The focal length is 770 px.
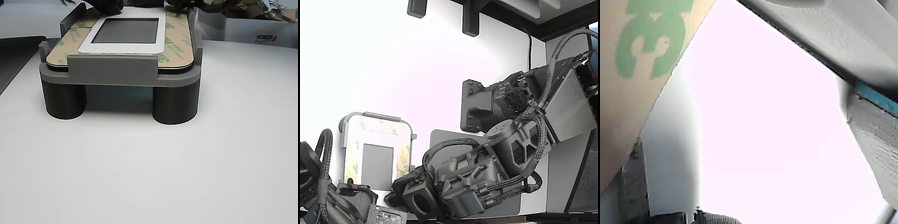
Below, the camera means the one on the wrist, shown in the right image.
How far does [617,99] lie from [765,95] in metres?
0.033

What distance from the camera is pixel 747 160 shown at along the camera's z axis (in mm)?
136

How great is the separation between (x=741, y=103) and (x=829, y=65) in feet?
0.078

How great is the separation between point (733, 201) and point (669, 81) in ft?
0.113

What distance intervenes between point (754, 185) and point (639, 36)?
48mm

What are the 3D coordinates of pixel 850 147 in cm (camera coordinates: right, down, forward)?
(2.1, 0.8, 16.0)

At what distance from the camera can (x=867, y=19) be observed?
115 millimetres

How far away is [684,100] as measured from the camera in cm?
11.6

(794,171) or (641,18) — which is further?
(794,171)

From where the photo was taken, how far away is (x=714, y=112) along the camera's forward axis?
0.403 ft

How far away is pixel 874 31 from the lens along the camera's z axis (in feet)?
0.386

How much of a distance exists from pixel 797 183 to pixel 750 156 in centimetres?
1.9

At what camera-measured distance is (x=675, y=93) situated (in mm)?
114

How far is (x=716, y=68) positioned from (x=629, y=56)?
0.063 feet

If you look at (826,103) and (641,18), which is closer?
(641,18)

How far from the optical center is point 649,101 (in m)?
0.110

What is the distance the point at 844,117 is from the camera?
15.2 centimetres

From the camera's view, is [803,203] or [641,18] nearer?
[641,18]

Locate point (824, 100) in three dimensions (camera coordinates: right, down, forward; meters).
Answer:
(0.014, -0.002, 0.144)

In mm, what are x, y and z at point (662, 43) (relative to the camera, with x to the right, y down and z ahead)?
(-12, -9, 106)

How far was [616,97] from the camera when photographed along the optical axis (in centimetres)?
10.4
